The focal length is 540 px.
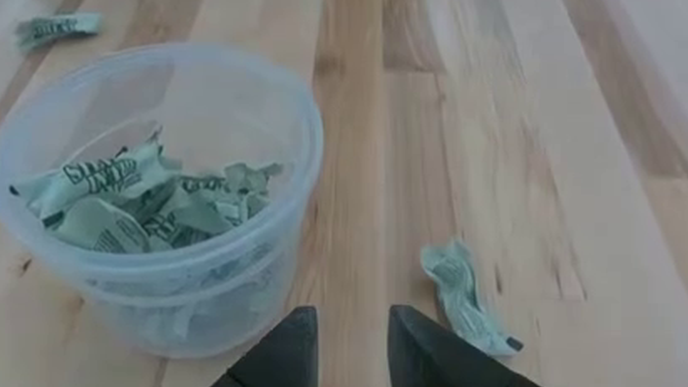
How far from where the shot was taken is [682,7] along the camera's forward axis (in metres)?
0.418

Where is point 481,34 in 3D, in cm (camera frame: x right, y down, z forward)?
(9.2, -10.7, 38.6)

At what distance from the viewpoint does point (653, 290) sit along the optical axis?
0.808ft

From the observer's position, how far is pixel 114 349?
21.2cm

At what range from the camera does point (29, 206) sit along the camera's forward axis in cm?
15.7

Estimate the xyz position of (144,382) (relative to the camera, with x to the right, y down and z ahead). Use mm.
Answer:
(-78, 74, 203)

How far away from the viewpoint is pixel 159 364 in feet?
0.685

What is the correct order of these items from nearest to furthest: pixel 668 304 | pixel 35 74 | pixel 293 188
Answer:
pixel 293 188, pixel 668 304, pixel 35 74

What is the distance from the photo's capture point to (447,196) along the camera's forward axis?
280 mm

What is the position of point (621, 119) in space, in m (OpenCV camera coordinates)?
(0.158, -0.041, 0.328)

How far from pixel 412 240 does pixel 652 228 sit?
0.116m

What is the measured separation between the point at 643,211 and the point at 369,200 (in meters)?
0.135

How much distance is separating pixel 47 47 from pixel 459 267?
306 mm

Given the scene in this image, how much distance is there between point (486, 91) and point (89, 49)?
258mm

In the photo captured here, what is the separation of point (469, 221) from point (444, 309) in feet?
0.180

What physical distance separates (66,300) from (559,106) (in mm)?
287

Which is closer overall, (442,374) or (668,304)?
(442,374)

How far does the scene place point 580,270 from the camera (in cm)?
25.2

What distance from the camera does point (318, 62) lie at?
35.7cm

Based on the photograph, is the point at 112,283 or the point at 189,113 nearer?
the point at 112,283

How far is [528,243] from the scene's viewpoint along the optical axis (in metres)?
0.262

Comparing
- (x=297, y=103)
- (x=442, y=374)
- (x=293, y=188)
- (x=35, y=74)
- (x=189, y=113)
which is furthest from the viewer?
(x=35, y=74)
